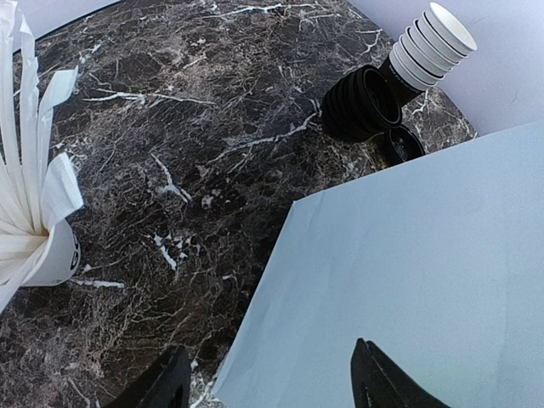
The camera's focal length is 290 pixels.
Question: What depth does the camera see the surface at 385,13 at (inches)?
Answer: 23.9

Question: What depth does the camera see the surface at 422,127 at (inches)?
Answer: 19.0

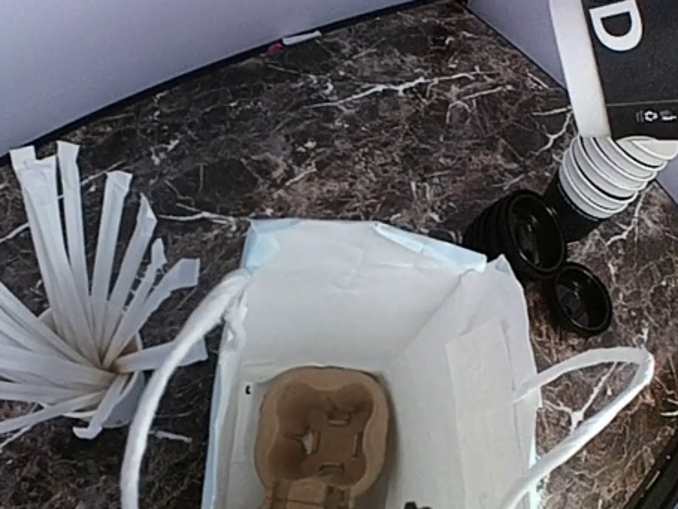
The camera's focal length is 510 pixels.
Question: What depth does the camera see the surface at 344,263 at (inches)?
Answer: 9.7

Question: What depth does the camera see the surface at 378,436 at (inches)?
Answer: 14.1

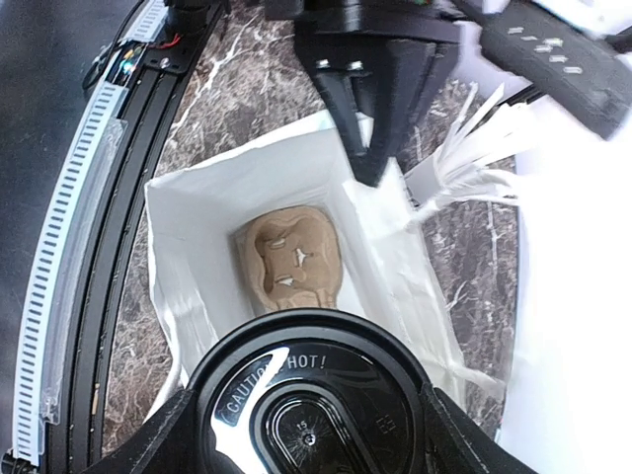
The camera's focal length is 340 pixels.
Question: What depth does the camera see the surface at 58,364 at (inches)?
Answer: 12.4

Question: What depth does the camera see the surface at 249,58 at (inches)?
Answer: 19.1

